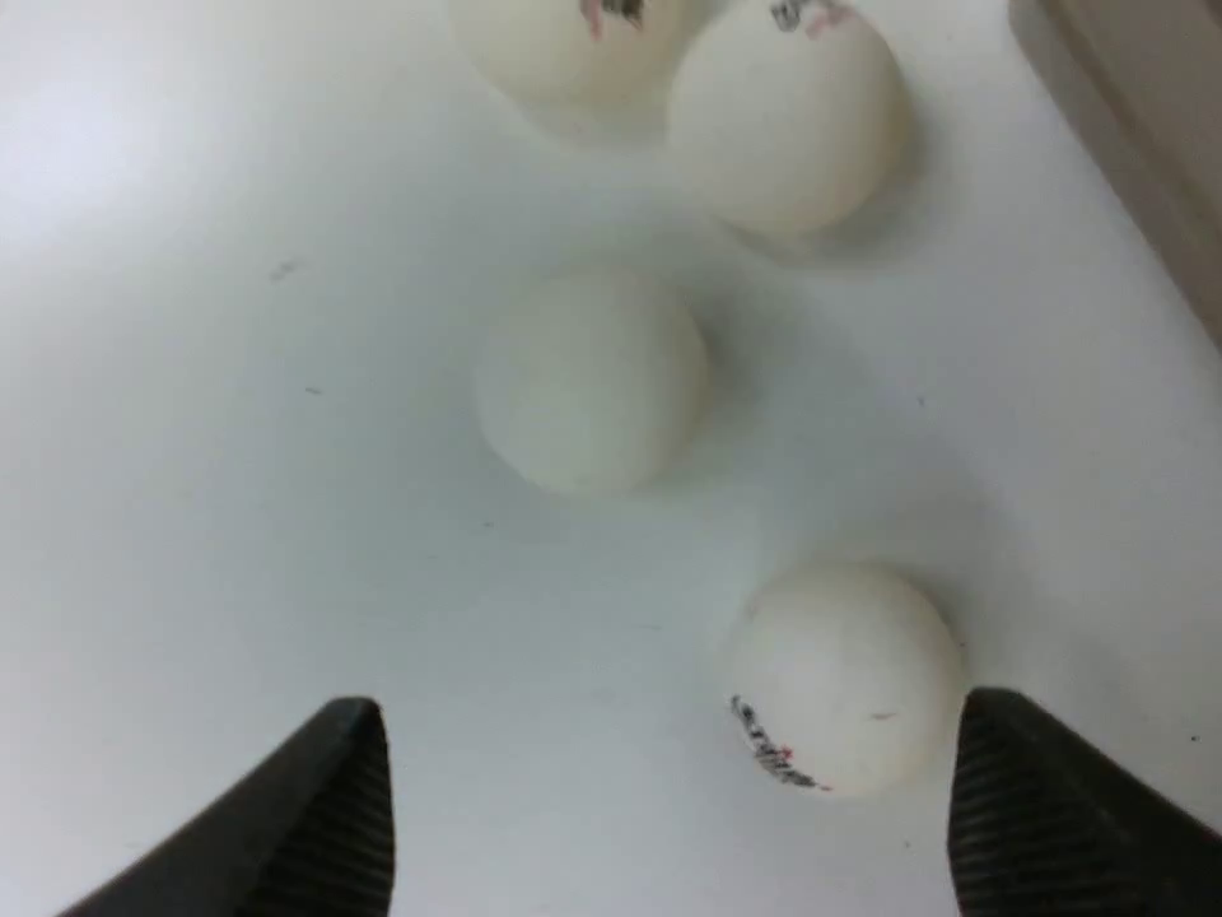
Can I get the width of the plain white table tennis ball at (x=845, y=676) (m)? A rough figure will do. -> 0.04 metres.
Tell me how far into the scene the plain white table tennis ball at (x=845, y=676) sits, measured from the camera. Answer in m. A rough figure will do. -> 0.21 metres.
